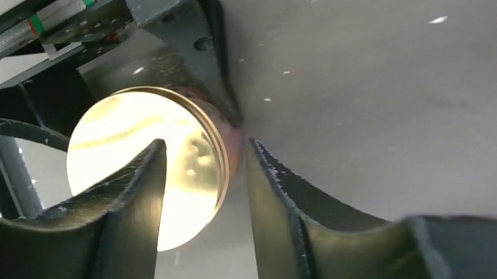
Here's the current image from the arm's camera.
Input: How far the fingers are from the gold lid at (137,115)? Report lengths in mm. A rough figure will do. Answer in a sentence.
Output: Distance from the claw tips to the gold lid at (137,115) is estimated at 43 mm.
